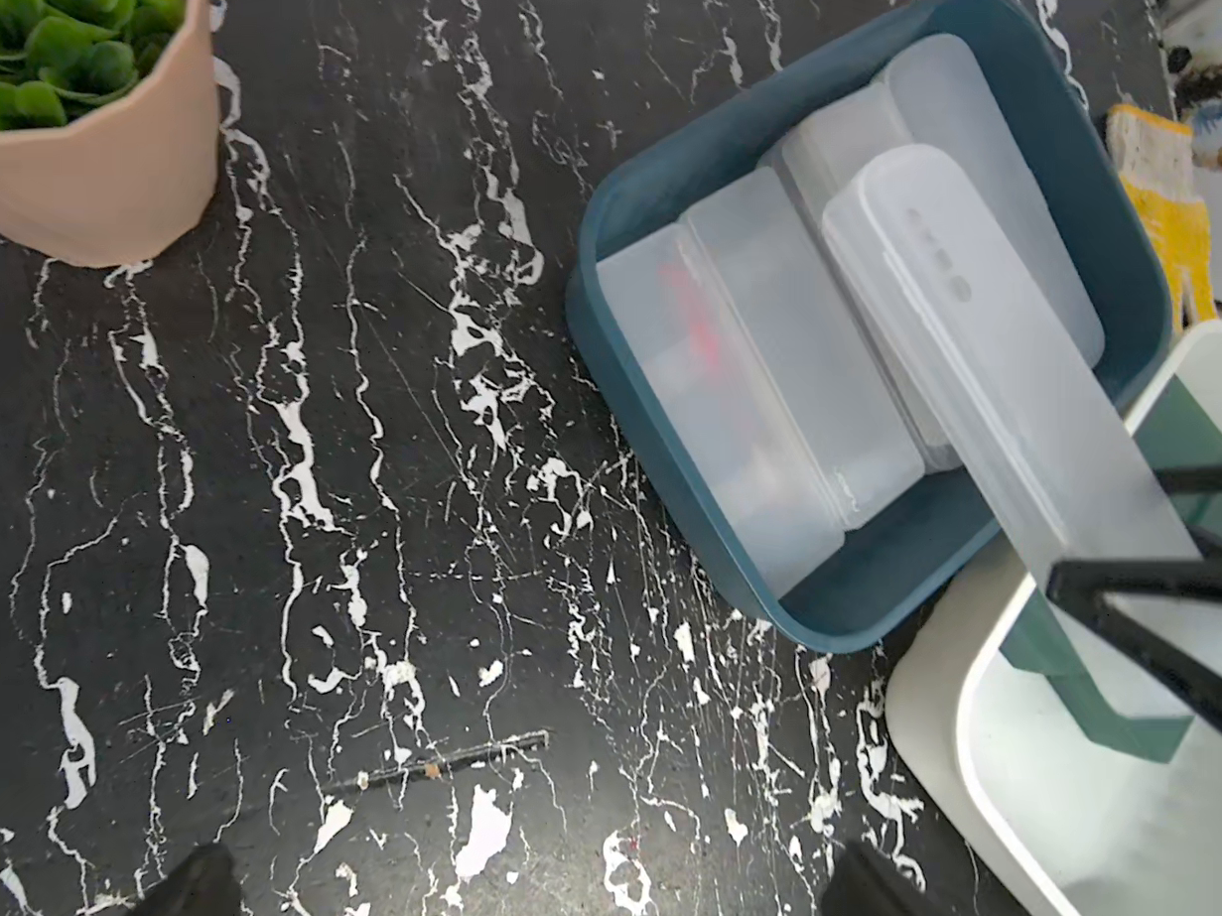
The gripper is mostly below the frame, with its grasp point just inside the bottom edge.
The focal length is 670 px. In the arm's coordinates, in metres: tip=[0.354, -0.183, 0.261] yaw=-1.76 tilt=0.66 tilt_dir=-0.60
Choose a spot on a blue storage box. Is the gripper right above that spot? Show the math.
Blue storage box: at (934, 527)
Going straight down, the gripper lands at: (390, 679)
Offset right in the image ≈ 0.279 m
Offset up in the image ≈ 0.072 m
Image right, in the arm's axes = (cos(yaw), sin(yaw)) = (cos(-1.76), sin(-1.76)) = (-0.188, -0.982)
Image up, in the arm's axes = (-sin(yaw), cos(yaw)) = (0.982, -0.188)
Move = offset right × image right + offset up × image up = 0.279 × (-0.188, -0.982) + 0.072 × (0.982, -0.188) = (0.018, -0.288) m
Goal = tip + move = (0.354, -0.183) + (0.018, -0.288) = (0.372, -0.471) m
Length of the move = √(0.018² + (-0.288)²) = 0.289 m
Lined up (within 0.02 m)? 0.289 ≥ 0.02, so no
